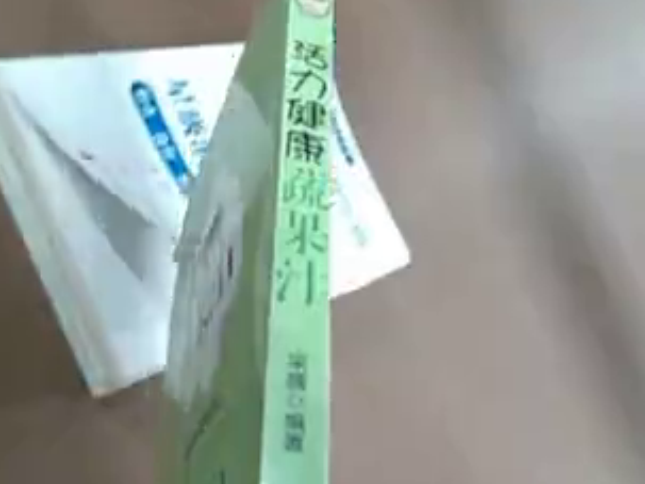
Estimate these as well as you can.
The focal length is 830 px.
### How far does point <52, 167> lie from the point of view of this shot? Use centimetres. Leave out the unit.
42.1

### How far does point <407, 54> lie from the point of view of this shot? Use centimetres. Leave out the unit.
73.5

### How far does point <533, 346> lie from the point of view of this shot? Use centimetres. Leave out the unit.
73.3

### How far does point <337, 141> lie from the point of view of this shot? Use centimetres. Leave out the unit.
56.5

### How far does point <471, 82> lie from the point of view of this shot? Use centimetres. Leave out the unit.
79.4

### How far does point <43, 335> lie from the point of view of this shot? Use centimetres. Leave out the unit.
43.1

